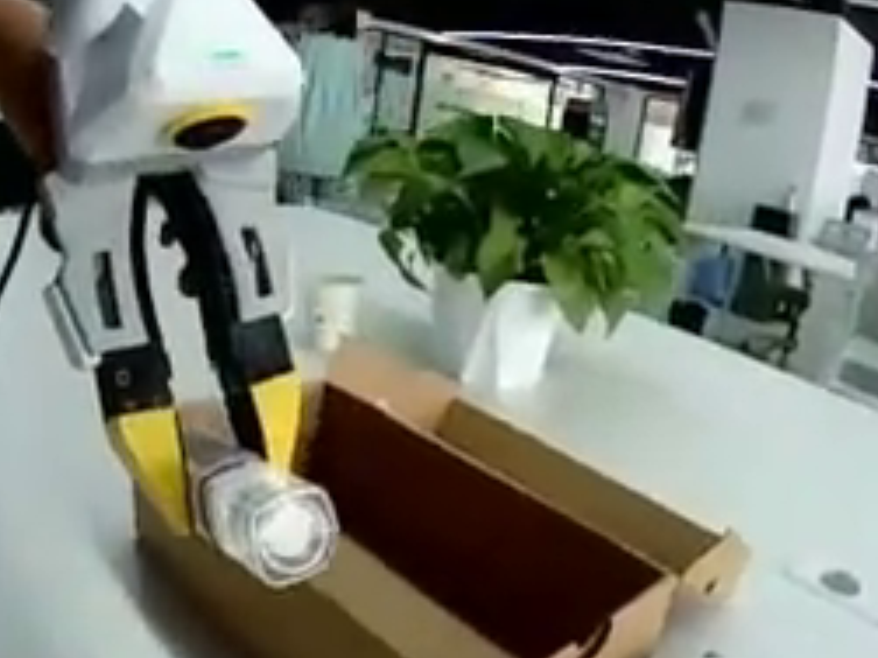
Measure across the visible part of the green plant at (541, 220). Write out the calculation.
Physical size ≈ 36.7 cm
Endpoints: (351, 174), (677, 254)
Apparent size = √((677 − 351)² + (254 − 174)²) = 336 px
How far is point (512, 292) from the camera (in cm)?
77.9
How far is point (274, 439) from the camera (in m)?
0.261
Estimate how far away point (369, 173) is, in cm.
78.2
